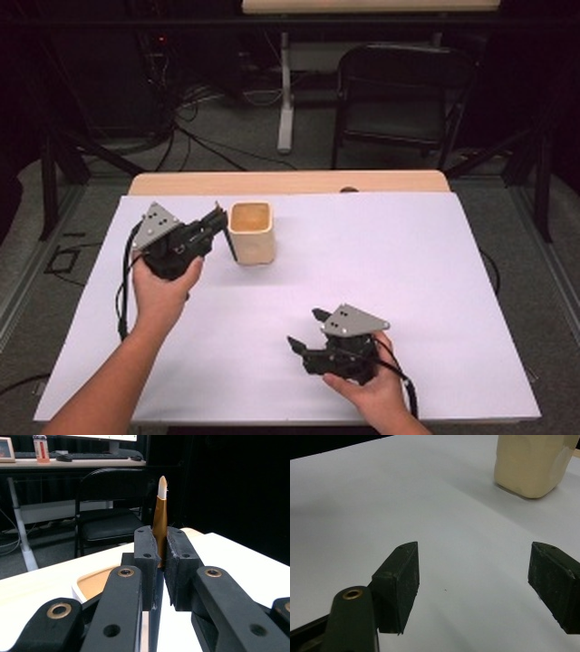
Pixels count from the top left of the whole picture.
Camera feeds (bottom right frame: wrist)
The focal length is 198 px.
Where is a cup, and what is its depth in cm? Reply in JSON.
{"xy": [532, 462], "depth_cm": 23.2}
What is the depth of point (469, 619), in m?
0.157
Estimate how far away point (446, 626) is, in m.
0.153
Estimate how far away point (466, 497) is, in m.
0.277
